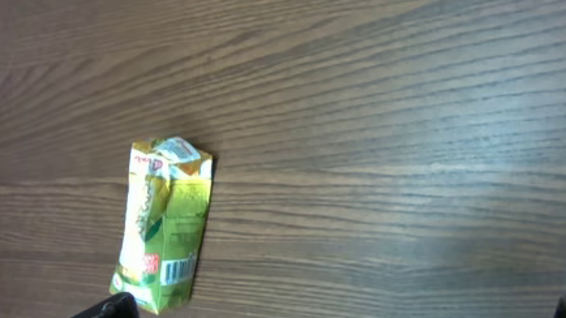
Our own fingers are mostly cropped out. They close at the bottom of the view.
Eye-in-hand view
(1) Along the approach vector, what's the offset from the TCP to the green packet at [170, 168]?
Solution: That'd be 9.1 in.
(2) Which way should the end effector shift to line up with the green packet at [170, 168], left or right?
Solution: Easy: left.
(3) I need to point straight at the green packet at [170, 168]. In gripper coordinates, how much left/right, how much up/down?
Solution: It's 5.5 in left and 2.9 in down.
